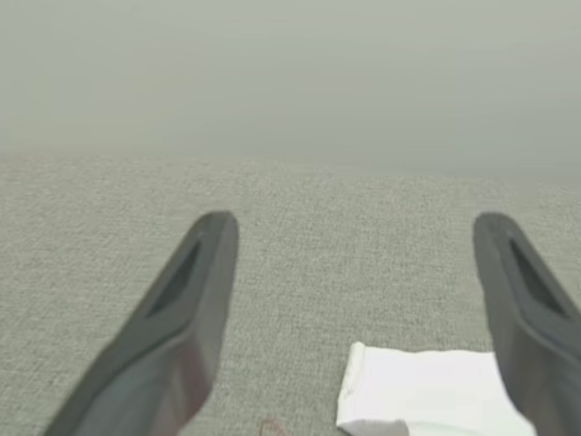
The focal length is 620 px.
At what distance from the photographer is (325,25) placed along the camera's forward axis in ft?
2.193

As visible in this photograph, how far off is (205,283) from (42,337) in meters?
0.221

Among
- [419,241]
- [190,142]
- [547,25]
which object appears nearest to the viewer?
[419,241]

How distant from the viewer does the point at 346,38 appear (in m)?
0.670

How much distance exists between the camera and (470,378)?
241 millimetres

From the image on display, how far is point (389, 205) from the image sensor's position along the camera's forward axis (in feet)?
1.254

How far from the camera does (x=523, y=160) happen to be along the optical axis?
27.23 inches

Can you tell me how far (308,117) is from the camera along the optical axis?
729 mm

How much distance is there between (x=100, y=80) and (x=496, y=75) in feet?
1.522

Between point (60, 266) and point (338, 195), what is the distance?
0.539 ft

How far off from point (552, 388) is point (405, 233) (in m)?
0.280

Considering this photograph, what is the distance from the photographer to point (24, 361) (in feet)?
0.900

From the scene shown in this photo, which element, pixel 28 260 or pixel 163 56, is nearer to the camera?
pixel 28 260

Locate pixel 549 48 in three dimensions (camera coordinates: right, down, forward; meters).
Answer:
(0.276, -0.179, 0.622)

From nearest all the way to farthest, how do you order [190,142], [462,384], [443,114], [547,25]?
[462,384] → [547,25] → [443,114] → [190,142]

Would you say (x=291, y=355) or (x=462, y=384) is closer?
(x=462, y=384)

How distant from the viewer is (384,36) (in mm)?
659

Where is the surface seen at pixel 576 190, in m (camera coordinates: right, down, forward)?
(0.196, -0.018, 0.403)

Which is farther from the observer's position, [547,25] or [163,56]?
[163,56]

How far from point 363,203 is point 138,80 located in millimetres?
460

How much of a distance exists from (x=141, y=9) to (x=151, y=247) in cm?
45.1

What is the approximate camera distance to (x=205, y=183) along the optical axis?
0.416 m

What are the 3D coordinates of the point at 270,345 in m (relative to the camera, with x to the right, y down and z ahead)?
(-0.008, 0.055, 0.273)
